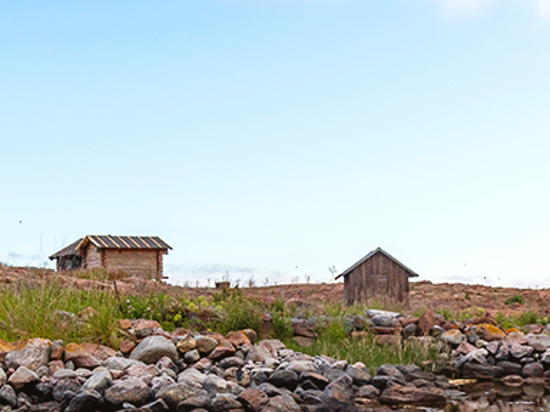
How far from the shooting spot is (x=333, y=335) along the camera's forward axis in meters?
21.6

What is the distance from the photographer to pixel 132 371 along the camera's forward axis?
1469 centimetres

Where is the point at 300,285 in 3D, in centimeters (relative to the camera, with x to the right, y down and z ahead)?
(98, 358, 5618)

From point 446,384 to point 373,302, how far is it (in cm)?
1467

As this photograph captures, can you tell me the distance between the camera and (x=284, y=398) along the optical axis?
583 inches

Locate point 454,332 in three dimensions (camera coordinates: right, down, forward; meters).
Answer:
(3.63, 2.63, 26.25)

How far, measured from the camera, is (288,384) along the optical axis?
1652 centimetres

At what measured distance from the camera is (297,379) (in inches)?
655

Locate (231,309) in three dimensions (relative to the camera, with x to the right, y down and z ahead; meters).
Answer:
(-0.80, 1.80, 21.62)

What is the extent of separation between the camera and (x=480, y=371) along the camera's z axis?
2210cm

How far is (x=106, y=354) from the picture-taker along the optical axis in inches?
631

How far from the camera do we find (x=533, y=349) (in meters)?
25.1

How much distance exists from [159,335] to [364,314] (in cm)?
860

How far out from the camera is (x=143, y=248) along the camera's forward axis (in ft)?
148
